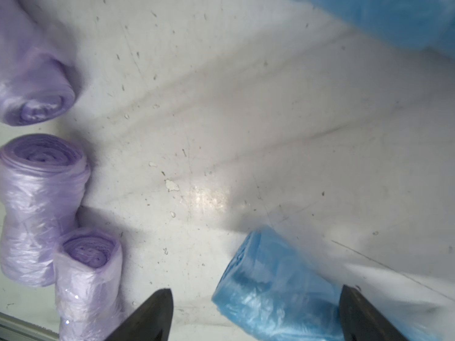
Measured in the wrist cam image, the roll at (43, 172)'s vertical distance from the end effector's aim line is two inches up.
Horizontally, the roll at (43, 172) is offset from the gripper to the left.
